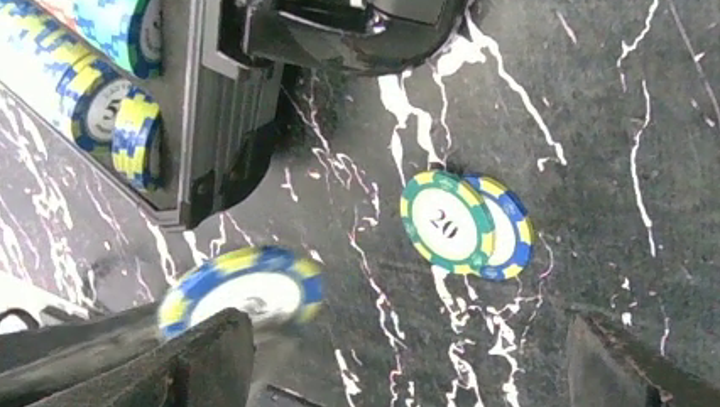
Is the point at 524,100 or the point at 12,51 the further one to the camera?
the point at 12,51

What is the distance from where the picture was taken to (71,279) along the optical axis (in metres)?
0.540

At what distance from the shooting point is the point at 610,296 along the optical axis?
230mm

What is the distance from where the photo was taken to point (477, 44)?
0.224 metres

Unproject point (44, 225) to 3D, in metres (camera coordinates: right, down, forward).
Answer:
(-0.213, 0.016, 0.527)

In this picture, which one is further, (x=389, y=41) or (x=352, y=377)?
(x=352, y=377)

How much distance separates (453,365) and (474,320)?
30 mm

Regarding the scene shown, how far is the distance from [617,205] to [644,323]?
4.2 centimetres

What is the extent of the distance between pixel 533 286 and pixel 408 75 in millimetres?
84

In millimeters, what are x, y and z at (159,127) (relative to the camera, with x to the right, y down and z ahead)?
(-68, -26, 265)

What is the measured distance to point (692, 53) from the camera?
180 millimetres

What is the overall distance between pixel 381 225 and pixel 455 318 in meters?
0.047

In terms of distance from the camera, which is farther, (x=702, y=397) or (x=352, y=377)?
(x=352, y=377)

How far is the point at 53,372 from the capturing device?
17.8 cm

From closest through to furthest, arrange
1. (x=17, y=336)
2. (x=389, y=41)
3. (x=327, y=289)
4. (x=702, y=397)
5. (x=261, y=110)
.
(x=702, y=397) → (x=17, y=336) → (x=389, y=41) → (x=261, y=110) → (x=327, y=289)

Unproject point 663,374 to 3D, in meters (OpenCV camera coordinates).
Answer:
(0.044, 0.024, 0.100)

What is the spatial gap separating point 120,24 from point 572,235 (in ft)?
0.494

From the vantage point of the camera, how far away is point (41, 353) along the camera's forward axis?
0.604 feet

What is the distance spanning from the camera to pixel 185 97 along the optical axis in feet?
0.807

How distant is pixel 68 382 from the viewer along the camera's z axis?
6.97 inches

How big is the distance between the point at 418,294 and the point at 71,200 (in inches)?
10.75

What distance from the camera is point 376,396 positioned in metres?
0.348

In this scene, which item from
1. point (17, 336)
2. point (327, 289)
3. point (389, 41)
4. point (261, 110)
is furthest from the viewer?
point (327, 289)
